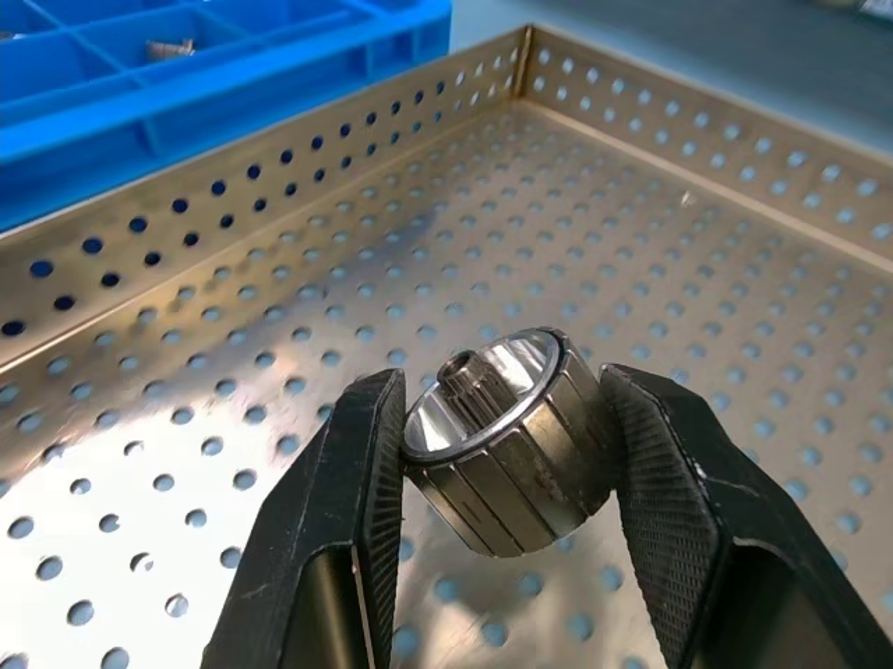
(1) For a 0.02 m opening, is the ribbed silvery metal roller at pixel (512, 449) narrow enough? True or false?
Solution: False.
